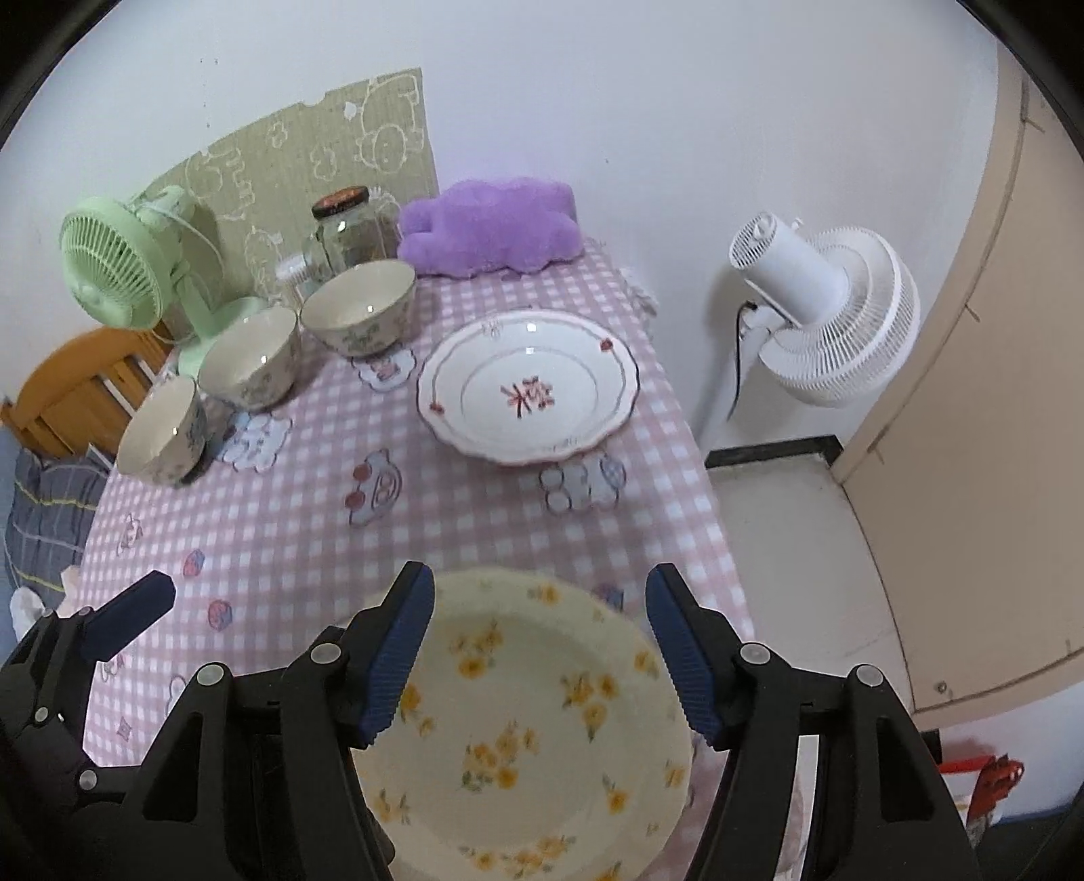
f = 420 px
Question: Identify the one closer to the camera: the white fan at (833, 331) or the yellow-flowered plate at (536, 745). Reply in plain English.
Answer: The yellow-flowered plate, by the look of it.

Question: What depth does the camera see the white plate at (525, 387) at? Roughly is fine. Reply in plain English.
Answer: It's roughly 356 mm from the lens.

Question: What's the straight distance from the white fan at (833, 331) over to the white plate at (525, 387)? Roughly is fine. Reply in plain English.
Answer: They're about 416 mm apart.

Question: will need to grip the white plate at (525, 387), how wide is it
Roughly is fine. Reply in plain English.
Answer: It's about 175 mm across.

